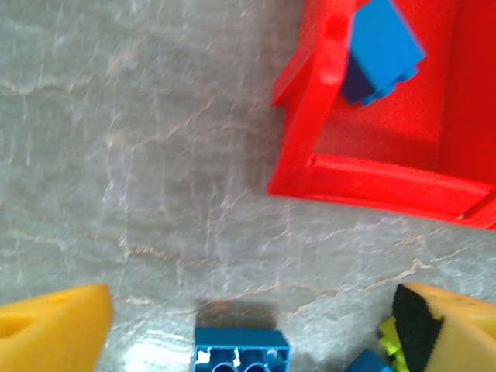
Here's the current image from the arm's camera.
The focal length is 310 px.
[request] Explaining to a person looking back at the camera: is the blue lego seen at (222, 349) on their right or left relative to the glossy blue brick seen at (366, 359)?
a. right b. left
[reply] a. right
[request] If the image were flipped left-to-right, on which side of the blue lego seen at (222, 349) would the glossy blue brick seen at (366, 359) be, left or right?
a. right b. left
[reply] b. left
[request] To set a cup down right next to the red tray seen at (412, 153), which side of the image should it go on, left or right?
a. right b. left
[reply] a. right
